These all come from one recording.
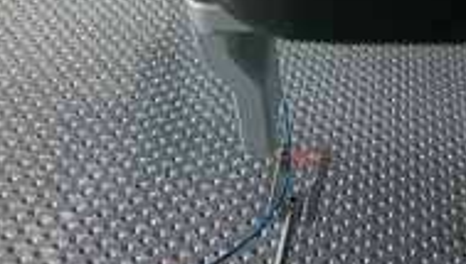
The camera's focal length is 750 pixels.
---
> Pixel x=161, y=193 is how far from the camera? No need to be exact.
I'd say 66 centimetres.
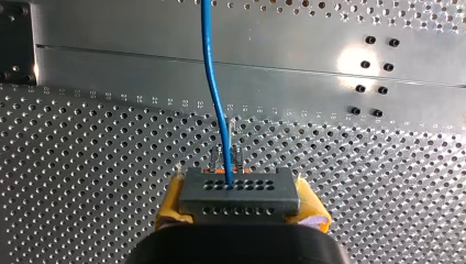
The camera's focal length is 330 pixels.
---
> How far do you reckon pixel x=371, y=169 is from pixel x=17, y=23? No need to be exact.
Looks like 50 centimetres.
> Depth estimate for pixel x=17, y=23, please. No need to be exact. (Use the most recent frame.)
40 centimetres or so.
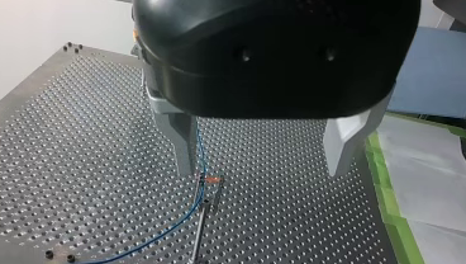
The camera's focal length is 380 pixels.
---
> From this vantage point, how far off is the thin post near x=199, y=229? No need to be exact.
About 52 centimetres.
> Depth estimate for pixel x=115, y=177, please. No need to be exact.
About 68 centimetres.
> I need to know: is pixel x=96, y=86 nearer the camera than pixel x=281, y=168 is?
No
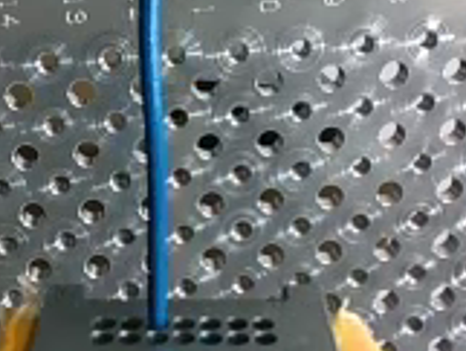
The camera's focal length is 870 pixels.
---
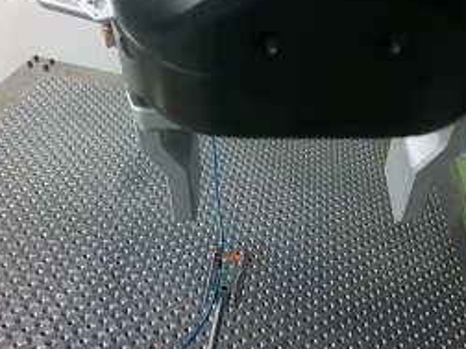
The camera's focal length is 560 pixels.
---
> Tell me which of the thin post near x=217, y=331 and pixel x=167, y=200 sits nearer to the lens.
The thin post near x=217, y=331 sits closer.
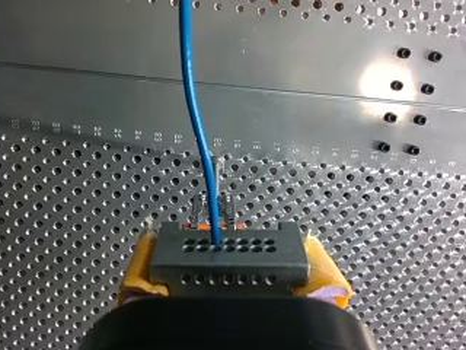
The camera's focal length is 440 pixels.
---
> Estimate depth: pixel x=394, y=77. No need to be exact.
43 centimetres.
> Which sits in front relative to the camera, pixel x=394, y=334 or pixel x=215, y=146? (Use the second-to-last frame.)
Should be pixel x=394, y=334.
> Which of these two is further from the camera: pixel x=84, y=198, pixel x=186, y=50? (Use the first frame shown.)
Looks like pixel x=186, y=50.
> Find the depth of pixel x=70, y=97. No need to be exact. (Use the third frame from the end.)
Its depth is about 28 centimetres.
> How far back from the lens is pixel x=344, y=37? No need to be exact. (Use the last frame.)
Maybe 42 centimetres.
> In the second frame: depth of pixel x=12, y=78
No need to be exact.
Somewhere near 42 centimetres.
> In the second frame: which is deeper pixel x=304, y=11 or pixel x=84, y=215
Pixel x=84, y=215 is further.
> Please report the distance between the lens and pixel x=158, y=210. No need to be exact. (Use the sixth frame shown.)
46 centimetres.
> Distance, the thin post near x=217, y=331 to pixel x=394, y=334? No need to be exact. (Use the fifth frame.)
They're about 24 centimetres apart.
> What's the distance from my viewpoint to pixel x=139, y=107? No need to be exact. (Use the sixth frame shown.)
The camera is 43 centimetres from pixel x=139, y=107.
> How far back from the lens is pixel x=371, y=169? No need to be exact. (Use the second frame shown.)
47 centimetres or so.
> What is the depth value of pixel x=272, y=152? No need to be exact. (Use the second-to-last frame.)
It's 95 centimetres away.
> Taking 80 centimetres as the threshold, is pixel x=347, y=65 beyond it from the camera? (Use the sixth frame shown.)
No
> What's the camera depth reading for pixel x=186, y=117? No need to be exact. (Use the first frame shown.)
Estimated at 75 centimetres.
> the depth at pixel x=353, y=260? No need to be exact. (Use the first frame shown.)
About 62 centimetres.
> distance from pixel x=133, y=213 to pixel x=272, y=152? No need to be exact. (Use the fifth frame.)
Around 29 centimetres, point to point.
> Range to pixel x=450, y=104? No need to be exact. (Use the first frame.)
It's roughly 81 centimetres from the lens.
